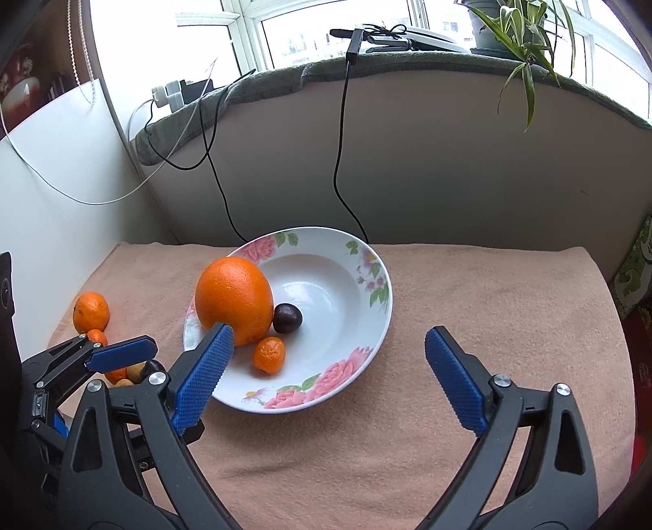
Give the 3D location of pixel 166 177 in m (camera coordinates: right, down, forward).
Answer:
(-0.346, -0.173, 0.440)

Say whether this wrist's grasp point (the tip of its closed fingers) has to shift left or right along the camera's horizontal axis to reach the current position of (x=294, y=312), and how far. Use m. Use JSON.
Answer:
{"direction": "left", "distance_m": 0.027}

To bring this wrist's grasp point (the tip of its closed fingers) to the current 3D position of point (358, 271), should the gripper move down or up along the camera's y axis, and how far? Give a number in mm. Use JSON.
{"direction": "up", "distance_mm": 25}

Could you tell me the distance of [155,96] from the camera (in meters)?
0.324

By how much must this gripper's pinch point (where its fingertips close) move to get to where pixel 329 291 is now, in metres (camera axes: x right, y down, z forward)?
(0.000, -0.006, 0.091)

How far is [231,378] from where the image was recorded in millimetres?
163

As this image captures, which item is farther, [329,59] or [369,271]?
[329,59]

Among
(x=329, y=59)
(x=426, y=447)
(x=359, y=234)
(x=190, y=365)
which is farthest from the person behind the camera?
(x=359, y=234)

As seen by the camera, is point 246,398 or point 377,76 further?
point 377,76

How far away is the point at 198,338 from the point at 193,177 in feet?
1.173

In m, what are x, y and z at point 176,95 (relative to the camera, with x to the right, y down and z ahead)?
(-0.291, -0.312, 0.343)

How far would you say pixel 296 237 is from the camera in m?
0.252

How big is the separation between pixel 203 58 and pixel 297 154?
0.710 meters

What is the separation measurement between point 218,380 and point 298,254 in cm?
16.8

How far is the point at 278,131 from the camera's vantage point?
1.074 ft

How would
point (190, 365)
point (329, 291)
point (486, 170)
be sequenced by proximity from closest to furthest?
1. point (190, 365)
2. point (329, 291)
3. point (486, 170)

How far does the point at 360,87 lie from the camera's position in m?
0.263

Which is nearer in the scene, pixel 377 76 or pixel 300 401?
pixel 300 401

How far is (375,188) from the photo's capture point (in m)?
0.358

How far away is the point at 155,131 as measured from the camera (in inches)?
14.34

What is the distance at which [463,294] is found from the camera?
0.193 meters

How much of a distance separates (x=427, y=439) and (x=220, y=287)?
17.7cm

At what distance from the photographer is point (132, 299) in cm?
27.8

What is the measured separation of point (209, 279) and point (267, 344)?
0.213 feet

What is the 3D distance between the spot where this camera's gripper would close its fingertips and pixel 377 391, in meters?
0.071

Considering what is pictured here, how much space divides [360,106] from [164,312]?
354 mm

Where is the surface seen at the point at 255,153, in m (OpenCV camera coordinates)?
(-0.113, -0.162, 0.359)
